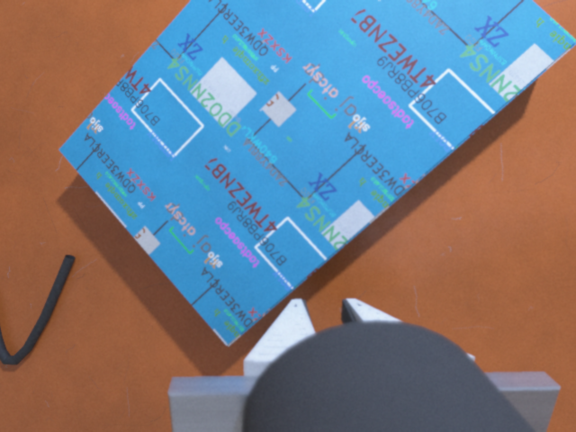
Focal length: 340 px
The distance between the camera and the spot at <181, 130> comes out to 16.4 centimetres.
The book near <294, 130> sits 16.0 centimetres from the camera.
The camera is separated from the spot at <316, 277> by 18.4 centimetres.
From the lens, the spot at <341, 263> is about 18.3 centimetres away.
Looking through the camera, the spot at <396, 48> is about 15.4 centimetres away.
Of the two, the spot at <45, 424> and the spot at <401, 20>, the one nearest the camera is the spot at <401, 20>.
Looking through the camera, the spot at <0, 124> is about 19.8 centimetres away.
